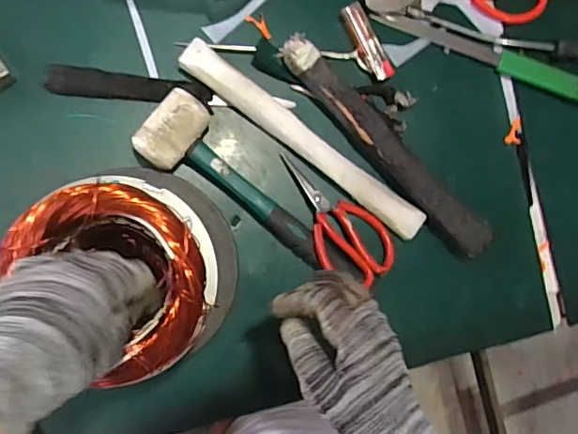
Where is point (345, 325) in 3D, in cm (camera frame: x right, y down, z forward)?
(3.7, 7.2, 34.4)

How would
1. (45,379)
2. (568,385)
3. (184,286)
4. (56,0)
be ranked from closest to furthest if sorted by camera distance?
(45,379), (184,286), (56,0), (568,385)

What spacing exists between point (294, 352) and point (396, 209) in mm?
238

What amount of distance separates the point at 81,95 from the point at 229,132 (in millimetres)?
147

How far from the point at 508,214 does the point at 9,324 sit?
491 millimetres

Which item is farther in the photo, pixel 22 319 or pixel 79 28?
pixel 79 28

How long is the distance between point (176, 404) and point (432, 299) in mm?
285

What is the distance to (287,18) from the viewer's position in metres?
0.556

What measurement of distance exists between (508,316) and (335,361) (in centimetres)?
31.1

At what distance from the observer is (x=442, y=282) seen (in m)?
0.555

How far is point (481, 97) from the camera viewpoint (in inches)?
23.11

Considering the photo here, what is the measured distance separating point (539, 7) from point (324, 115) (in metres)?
0.282

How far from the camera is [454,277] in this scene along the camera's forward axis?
0.557 m

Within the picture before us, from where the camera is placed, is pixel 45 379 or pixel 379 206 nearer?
pixel 45 379

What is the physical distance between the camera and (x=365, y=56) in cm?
55.7

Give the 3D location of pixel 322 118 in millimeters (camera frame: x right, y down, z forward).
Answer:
(35, -103, 548)

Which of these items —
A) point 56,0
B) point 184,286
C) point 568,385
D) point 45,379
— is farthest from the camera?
point 568,385

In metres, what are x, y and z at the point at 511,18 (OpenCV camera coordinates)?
(0.254, -0.226, 0.595)

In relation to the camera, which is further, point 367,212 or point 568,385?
point 568,385

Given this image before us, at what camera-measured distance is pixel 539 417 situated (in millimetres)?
1404

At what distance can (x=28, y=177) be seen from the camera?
53.1cm

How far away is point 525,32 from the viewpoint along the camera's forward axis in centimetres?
60.8

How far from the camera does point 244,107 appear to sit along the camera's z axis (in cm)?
52.9
